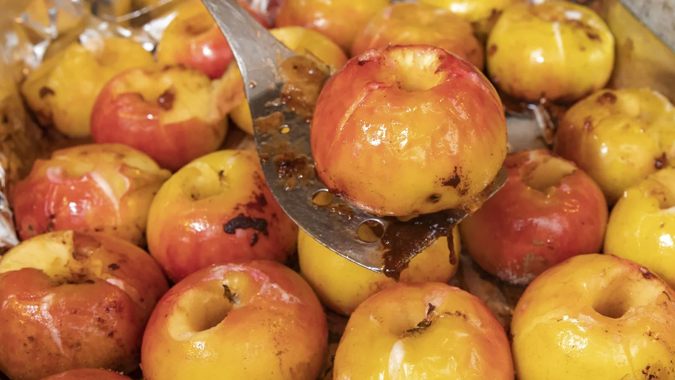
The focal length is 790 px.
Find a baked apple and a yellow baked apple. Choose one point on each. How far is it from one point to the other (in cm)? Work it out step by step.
Baked apple: at (408, 130), depth ≈ 27.3 cm
Yellow baked apple: at (364, 281), depth ≈ 34.3 cm
Gap across the image ≈ 6.3 cm
Depth gap = 34.3 − 27.3 = 7.0 cm
Total distance = √(gap across the image² + depth gap²) = √(6.3² + 7.0²) = 9.4 cm
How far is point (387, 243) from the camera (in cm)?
30.2
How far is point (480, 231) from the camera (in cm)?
36.8
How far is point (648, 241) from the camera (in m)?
0.34
